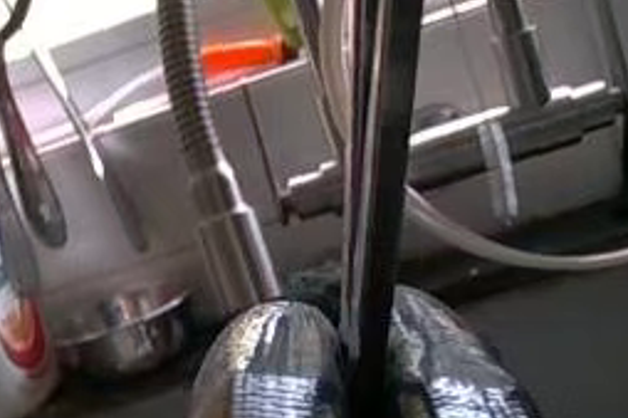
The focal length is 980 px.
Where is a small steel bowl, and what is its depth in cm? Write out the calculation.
Position in the image: (127, 335)
Endpoints: (63, 356), (183, 316)
Size in the image = sqrt((183 - 63)^2 + (356 - 316)^2) = 126 px
Physical size ≈ 7.5 cm
Distance = focal length * physical size / size in the image = 980 * 7.5 / 126 = 58.3 cm
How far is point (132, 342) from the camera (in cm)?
54.1
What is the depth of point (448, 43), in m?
0.54
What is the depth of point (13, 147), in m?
0.55
